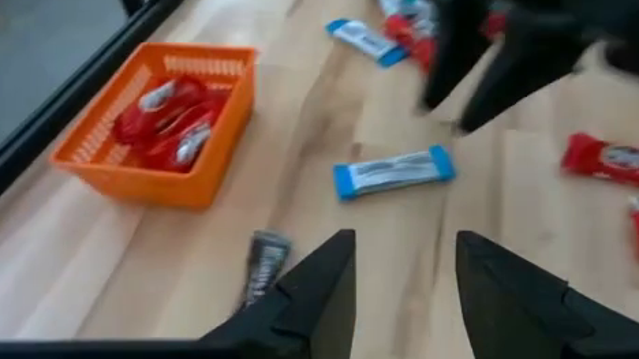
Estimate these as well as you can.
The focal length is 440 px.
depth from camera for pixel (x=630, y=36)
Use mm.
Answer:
194 millimeters
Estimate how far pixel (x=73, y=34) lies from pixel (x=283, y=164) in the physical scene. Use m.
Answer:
2.393 meters
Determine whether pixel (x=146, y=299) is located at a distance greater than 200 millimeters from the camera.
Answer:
yes
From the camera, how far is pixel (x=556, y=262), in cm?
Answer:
30.1 centimeters
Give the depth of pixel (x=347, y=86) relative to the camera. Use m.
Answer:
0.446 meters
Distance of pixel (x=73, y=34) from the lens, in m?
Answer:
2.332 meters
